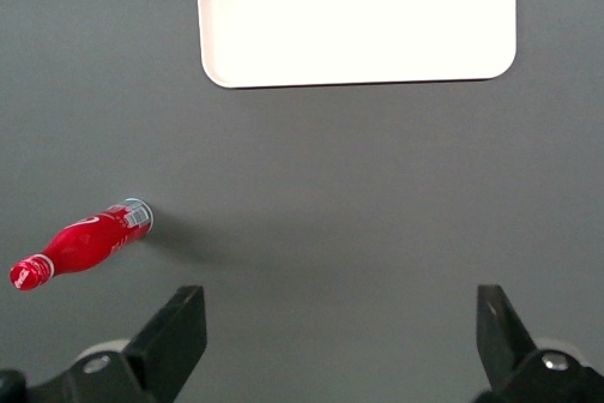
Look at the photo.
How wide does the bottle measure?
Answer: About 4.9 centimeters
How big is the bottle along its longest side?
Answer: About 18.0 centimeters
